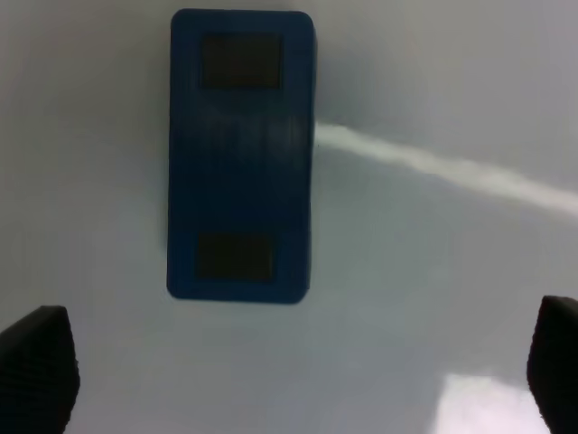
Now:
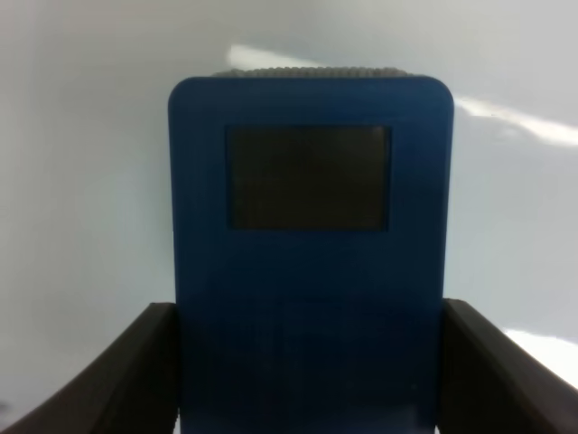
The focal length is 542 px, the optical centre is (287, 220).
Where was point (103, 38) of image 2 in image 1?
out of view
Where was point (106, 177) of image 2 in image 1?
out of view
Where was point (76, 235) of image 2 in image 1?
out of view
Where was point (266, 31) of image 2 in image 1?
out of view
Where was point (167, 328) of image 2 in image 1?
on the gripper
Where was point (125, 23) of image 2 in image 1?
out of view
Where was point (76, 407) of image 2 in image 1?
on the gripper
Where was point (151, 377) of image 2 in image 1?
on the gripper
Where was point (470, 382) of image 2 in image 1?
on the gripper
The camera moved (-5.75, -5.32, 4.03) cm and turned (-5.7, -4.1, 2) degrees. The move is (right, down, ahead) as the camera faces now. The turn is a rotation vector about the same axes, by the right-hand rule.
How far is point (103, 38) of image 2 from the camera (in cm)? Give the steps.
Match in image 1: out of view, so can't triangulate
Depth by eye ~ 20.5 cm
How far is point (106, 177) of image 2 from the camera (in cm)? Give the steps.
Match in image 1: out of view, so can't triangulate
Depth by eye ~ 21.1 cm
